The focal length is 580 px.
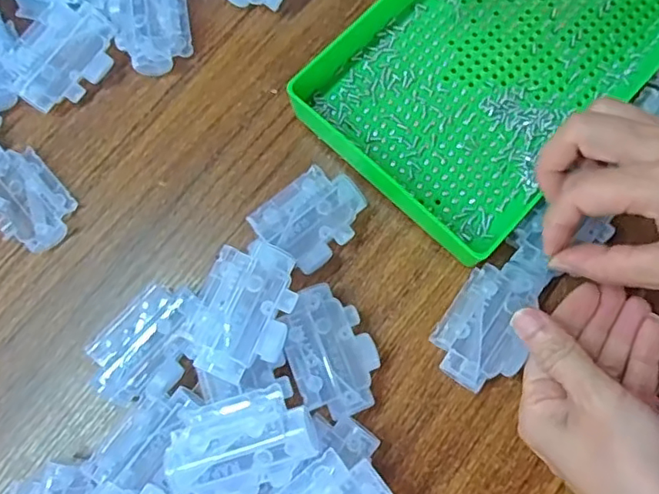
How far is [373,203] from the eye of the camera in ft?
1.18

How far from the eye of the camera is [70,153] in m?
0.36

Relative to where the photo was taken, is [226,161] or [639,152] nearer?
[639,152]

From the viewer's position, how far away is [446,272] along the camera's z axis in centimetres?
34.3

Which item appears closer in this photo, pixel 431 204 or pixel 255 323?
pixel 255 323

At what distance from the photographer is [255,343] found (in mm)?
293

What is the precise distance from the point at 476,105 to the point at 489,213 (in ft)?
0.22

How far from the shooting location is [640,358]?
0.30m

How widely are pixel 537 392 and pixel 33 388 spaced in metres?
0.27

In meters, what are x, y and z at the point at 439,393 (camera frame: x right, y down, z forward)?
(0.062, 0.082, 0.328)

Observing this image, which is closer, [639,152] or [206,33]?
[639,152]

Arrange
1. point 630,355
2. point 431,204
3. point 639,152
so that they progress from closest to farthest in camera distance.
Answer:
point 639,152 → point 630,355 → point 431,204

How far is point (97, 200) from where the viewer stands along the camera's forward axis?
0.36 metres

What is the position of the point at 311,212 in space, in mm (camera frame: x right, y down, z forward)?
(-10, -19, 325)

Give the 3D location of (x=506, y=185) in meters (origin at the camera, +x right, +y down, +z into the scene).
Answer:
(0.104, -0.036, 0.340)

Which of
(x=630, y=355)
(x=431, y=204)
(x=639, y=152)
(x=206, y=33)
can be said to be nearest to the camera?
(x=639, y=152)

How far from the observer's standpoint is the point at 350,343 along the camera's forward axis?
0.32m

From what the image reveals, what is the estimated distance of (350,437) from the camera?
0.970ft

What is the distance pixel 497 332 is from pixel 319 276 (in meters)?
0.10

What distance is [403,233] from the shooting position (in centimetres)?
34.9

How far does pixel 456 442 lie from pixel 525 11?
10.45 inches

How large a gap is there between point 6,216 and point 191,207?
10.8 cm

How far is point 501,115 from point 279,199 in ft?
0.47
